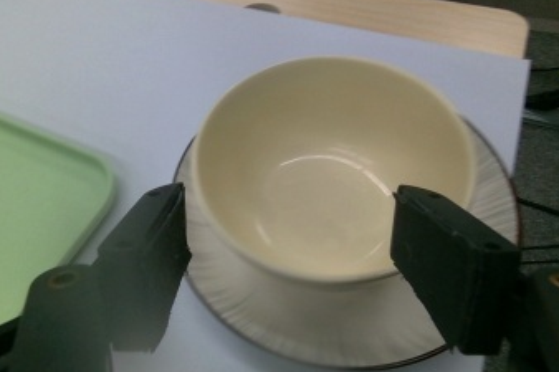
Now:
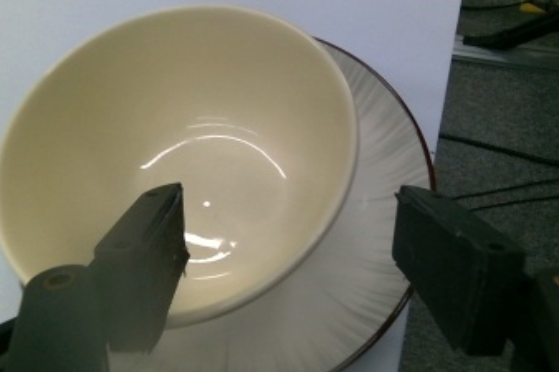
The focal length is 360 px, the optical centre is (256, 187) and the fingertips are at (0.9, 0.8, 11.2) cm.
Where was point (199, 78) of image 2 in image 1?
[326, 113]
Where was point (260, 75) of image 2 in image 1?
[378, 114]
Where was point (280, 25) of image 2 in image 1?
[406, 78]
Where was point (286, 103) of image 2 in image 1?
[398, 138]
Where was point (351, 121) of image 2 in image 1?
[468, 158]
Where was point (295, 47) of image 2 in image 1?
[415, 95]
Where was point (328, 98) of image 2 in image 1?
[441, 136]
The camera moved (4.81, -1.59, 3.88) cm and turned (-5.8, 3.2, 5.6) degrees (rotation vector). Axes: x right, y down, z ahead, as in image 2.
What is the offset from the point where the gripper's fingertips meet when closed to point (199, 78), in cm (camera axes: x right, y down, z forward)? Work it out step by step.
Match in image 1: (326, 113)
Lens distortion: small
With the camera's turn undone = (326, 113) rotated by (5.8, -3.2, -5.6) degrees = (298, 69)
Shift in x = 298 - 199 = 99 px
Pixels from centre = 298 - 256 = 42 px
Depth = (focal length * move right - pixels from centre * move ahead) / shift = (360 * 4.81 - 42 * 3.88) / 99 = (1731.6 - 162.96) / 99 = 1568.64 / 99 = 15.8 cm
Right of the camera = (x - centre x) * depth / focal length = (199 - 256) * 15.8 / 360 = -2.5 cm
Down from the camera = (y - centre y) * depth / focal length = (78 - 187) * 15.8 / 360 = -4.8 cm
From the fingertips = (right, down, depth) - fingertips = (-2.5, -4.8, 15.8) - (0.9, 0.8, 11.2) = (-3.4, -5.6, 4.6) cm
Is that point where the fingertips would close? no
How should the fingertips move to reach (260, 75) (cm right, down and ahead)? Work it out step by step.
Match in image 1: (378, 114)
Lens distortion: small
With the camera's turn undone = (378, 114) rotated by (5.8, -3.2, -5.6) degrees = (350, 66)
Shift in x = 350 - 260 = 90 px
Pixels from centre = 350 - 256 = 94 px
Depth = (focal length * move right - pixels from centre * move ahead) / shift = (360 * 4.81 - 94 * 3.88) / 90 = (1731.6 - 364.72) / 90 = 1366.88 / 90 = 15.2 cm
Right of the camera = (x - centre x) * depth / focal length = (260 - 256) * 15.2 / 360 = 0.2 cm
Down from the camera = (y - centre y) * depth / focal length = (75 - 187) * 15.2 / 360 = -4.7 cm
From the fingertips = (right, down, depth) - fingertips = (0.2, -4.7, 15.2) - (0.9, 0.8, 11.2) = (-0.7, -5.5, 4.0) cm
Is that point where the fingertips would close? no
